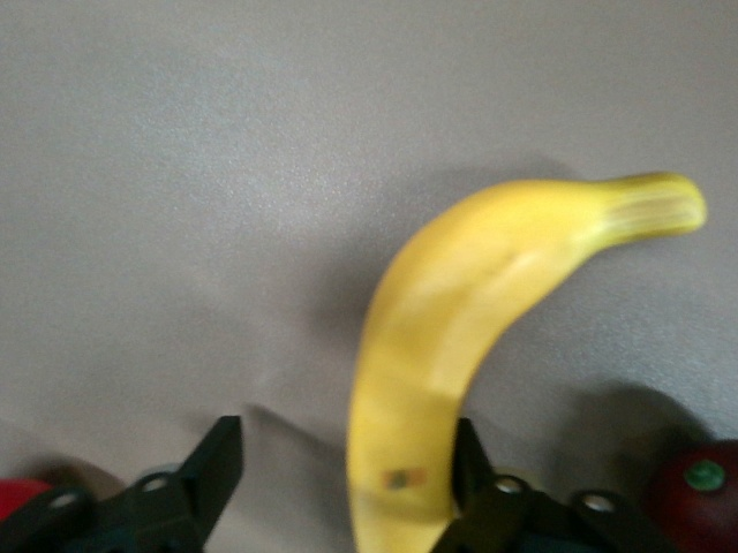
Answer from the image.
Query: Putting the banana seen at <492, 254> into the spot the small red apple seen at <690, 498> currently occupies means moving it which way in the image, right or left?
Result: right
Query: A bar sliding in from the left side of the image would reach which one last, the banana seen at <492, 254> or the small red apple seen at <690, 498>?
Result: the small red apple
